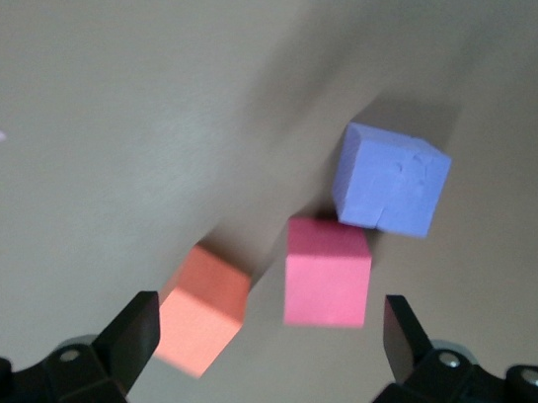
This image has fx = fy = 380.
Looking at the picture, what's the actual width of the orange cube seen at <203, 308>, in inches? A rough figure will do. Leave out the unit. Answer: 2
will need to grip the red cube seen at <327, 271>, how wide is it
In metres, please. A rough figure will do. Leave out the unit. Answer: 0.06
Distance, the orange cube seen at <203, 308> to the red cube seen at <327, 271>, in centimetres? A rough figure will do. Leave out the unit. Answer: 9
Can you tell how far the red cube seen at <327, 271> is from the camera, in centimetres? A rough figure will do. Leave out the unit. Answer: 27
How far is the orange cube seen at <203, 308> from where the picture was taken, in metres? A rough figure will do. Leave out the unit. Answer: 0.28
